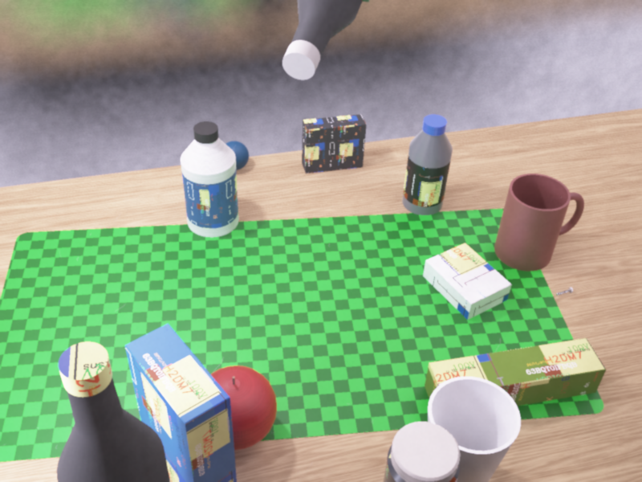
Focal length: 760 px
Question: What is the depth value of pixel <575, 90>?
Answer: 58.3 in.

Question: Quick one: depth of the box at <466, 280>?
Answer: 36.3 in.

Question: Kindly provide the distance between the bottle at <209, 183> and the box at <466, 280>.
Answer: 13.3 in.

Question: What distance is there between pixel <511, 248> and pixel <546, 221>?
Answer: 2.5 in.

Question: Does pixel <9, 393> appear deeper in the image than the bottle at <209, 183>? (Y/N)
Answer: N.

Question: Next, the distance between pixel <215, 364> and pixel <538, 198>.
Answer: 18.3 in.

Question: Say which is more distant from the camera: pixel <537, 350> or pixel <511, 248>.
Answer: Pixel <511, 248>.

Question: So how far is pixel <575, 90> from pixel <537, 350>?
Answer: 32.1 in.

